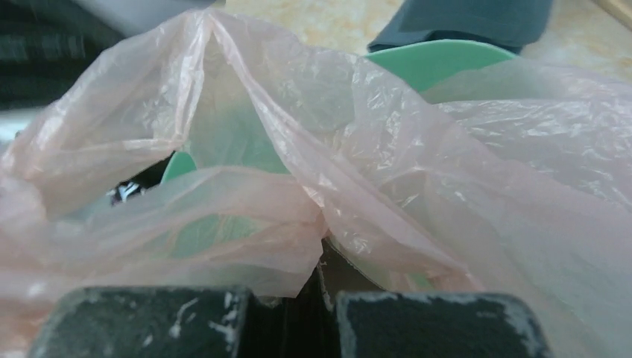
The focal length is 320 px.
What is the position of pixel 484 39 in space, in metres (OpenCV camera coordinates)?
(0.174, -0.146, 0.329)

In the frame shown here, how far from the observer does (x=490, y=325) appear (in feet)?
0.102

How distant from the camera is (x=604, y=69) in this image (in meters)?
0.369

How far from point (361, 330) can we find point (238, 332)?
0.013m

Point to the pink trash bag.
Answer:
[314, 171]

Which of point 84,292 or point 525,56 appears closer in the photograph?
point 84,292

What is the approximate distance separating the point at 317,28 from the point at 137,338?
1.763 feet

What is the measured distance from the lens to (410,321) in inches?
1.24

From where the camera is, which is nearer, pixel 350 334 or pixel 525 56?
pixel 350 334

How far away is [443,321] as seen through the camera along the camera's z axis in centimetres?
3.1

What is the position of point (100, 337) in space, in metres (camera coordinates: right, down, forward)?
(-0.020, 0.015, 0.030)

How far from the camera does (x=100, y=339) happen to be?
0.030 m

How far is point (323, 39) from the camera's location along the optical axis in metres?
0.495

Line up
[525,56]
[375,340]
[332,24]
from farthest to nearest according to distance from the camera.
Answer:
[332,24] → [525,56] → [375,340]

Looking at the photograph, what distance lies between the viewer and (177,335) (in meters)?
0.030

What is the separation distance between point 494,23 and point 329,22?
0.867 feet

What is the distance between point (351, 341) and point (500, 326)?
0.048 feet

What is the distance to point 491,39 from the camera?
325mm
